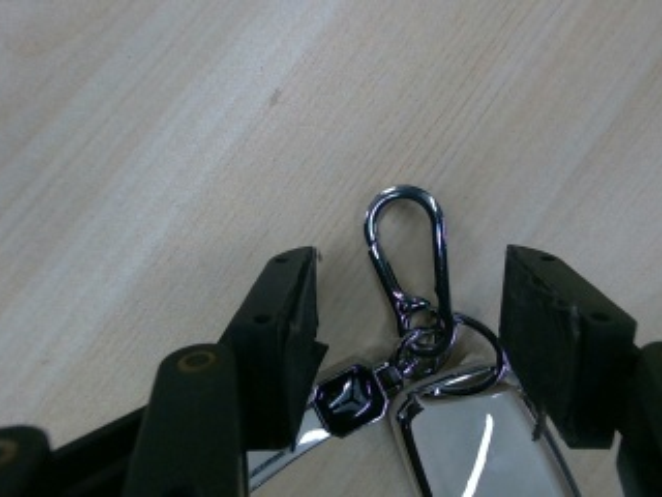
(1) Where is the shiny key fob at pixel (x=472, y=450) vertically in the frame compared to the shiny metal carabiner clip, up or down?
Solution: down
(2) To be centred horizontally in the shot, must the shiny metal carabiner clip move to the right or to the left?
Solution: left
(3) Is the shiny metal carabiner clip narrow enough to go between the gripper's fingers at their full opening of 7.6 millimetres?
Solution: no
